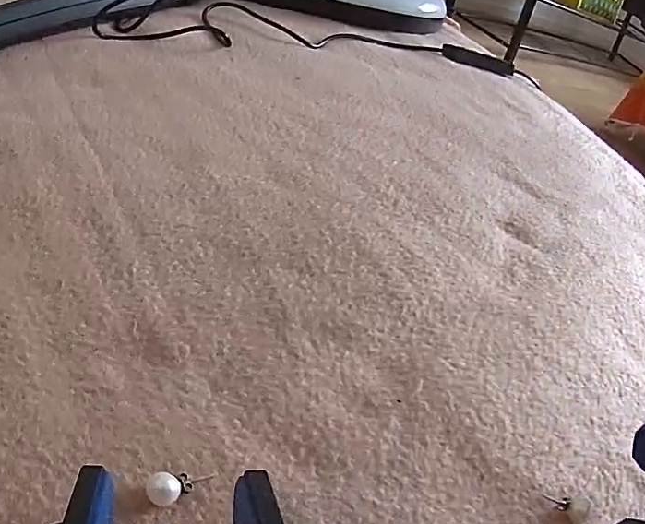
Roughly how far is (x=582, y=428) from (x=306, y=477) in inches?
4.32

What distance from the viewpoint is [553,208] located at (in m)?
0.30

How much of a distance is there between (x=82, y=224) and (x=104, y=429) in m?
0.08

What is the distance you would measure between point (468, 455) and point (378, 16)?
0.38 m

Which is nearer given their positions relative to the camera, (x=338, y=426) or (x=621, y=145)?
(x=338, y=426)

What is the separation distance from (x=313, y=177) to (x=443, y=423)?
0.401 feet

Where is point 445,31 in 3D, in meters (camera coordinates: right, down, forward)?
(0.130, -0.222, 0.517)

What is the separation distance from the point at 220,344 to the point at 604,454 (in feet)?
0.47

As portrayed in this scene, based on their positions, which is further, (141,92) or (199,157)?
(141,92)

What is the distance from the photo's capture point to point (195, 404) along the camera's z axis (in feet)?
0.48

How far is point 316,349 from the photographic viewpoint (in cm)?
17.5

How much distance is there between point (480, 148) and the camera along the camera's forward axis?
1.066 ft

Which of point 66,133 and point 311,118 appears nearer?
point 66,133

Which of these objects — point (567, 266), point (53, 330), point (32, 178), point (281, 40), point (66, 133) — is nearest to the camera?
point (53, 330)

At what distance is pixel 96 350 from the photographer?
15.1 cm

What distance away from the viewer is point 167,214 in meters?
0.20

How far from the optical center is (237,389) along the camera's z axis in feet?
0.51

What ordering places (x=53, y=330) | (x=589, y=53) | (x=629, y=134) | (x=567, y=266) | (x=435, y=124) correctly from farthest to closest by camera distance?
(x=589, y=53) → (x=629, y=134) → (x=435, y=124) → (x=567, y=266) → (x=53, y=330)

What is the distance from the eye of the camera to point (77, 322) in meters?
0.16

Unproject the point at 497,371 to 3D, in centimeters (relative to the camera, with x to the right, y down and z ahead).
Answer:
(6.3, 3.6, 19.1)

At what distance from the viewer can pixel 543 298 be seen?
0.23m

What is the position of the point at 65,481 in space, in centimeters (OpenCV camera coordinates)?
(-6.1, 5.3, 11.9)

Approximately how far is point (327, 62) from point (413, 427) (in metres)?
0.27
